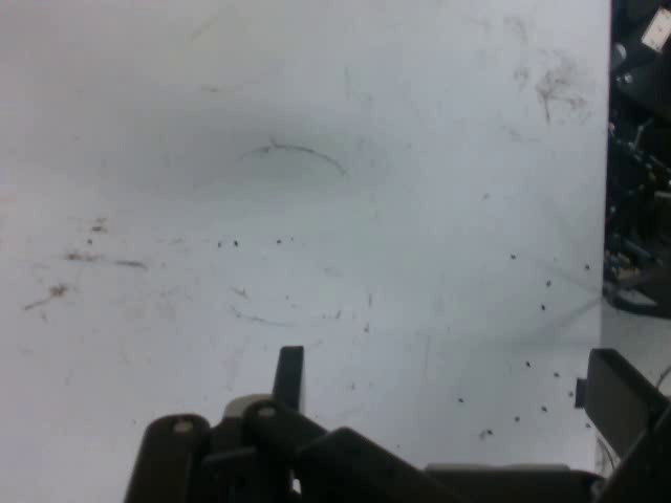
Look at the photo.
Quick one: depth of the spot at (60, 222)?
From the viewpoint of this photo, the spot at (60, 222) is 36.9 cm away.
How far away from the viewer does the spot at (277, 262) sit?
The distance from the camera to the spot at (277, 262) is 37.1 cm.
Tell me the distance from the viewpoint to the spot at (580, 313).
Judging by eye, the spot at (580, 313) is 37.4 cm from the camera.
